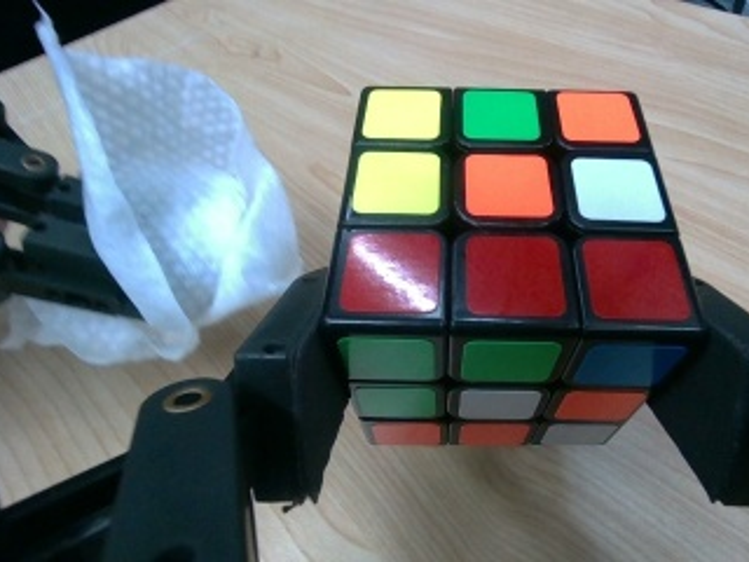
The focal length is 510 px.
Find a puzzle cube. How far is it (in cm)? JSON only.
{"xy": [511, 314], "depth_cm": 6.6}
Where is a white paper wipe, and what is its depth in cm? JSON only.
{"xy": [183, 197], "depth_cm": 13.2}
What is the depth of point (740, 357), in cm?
6.2
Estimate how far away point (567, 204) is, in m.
0.076
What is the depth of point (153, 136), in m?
0.131
